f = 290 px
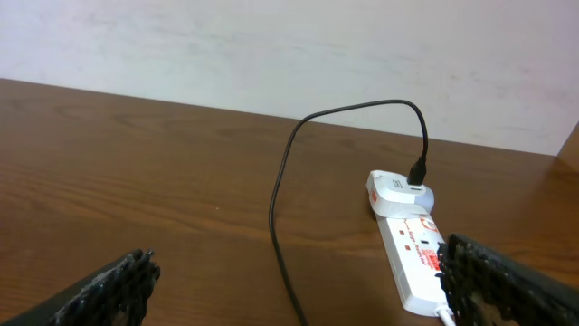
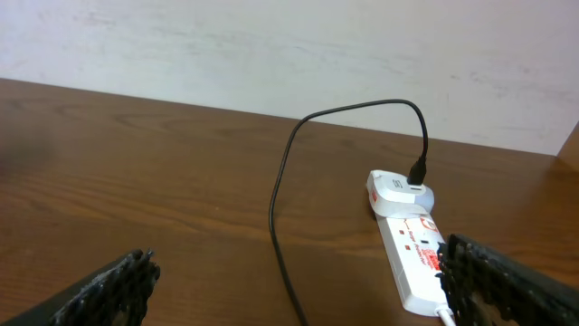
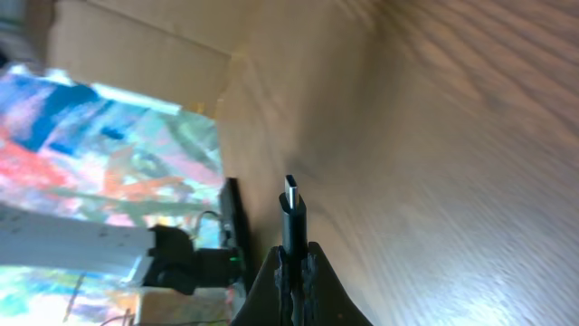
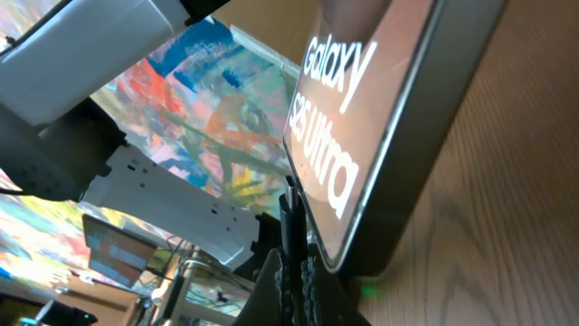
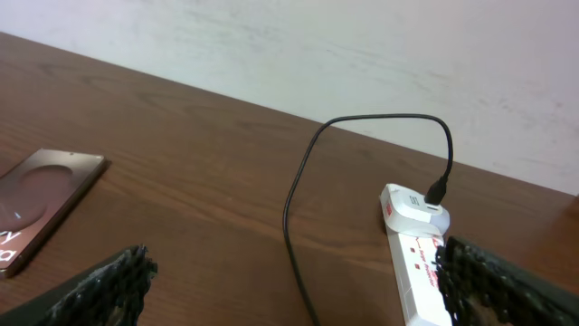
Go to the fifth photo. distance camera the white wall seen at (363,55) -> 54.7 centimeters
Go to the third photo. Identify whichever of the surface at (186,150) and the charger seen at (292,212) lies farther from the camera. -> the surface at (186,150)
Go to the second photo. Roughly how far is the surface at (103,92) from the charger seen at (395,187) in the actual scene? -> 60.3 centimeters
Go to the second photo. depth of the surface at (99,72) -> 58.9 centimeters
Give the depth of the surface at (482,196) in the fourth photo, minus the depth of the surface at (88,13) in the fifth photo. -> -27.1 centimeters
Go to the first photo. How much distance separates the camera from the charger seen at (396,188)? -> 33.5 centimeters
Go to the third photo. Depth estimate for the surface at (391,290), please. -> 25.8 centimeters
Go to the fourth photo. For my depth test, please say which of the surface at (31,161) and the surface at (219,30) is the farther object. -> the surface at (219,30)
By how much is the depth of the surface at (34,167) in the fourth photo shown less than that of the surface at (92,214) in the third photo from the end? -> 81.4 centimeters
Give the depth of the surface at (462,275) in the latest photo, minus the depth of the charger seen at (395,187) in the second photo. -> -25.7 centimeters
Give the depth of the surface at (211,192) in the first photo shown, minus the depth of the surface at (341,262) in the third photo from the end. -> 6.2 centimeters
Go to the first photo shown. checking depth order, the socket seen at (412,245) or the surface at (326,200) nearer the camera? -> the socket seen at (412,245)
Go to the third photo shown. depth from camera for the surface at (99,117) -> 85.4 centimeters
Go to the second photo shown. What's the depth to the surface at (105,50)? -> 56.7 centimeters
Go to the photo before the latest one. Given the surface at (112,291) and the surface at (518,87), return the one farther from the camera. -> the surface at (112,291)
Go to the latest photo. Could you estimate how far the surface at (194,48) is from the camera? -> 58.3 centimeters
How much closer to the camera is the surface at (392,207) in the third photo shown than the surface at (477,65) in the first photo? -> 26.1 centimeters
